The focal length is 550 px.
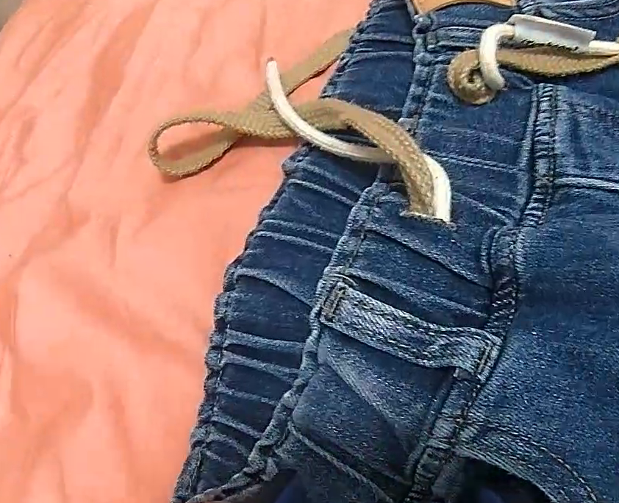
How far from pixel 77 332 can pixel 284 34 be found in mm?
176

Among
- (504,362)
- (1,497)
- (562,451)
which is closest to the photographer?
(562,451)

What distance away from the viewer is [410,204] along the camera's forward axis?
0.169 m

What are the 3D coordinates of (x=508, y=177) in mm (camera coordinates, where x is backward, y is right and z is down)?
(-168, 63, -26)

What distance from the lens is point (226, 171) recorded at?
8.71 inches

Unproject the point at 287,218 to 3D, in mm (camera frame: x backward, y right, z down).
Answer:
(-188, -8, -11)

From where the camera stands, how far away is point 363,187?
18.5 centimetres

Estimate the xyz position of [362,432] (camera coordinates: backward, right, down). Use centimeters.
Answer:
(-13.7, 1.4, 4.7)

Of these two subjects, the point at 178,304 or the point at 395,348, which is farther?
the point at 178,304

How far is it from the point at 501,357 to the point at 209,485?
0.296ft

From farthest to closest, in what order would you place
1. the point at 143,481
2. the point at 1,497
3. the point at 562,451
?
the point at 1,497 → the point at 143,481 → the point at 562,451

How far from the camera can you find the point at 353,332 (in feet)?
0.499

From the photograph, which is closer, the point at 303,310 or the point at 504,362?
the point at 504,362

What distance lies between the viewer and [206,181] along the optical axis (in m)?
0.221

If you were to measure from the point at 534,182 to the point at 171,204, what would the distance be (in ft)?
0.458

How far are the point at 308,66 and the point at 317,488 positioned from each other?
18.5cm

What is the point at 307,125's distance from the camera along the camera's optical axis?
0.203 m

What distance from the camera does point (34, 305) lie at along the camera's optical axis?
0.216 meters

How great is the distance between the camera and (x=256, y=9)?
11.59 inches

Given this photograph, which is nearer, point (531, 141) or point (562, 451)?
point (562, 451)

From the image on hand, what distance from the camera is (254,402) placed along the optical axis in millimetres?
155

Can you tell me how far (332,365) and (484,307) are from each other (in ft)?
0.151

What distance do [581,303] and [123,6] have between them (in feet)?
1.239
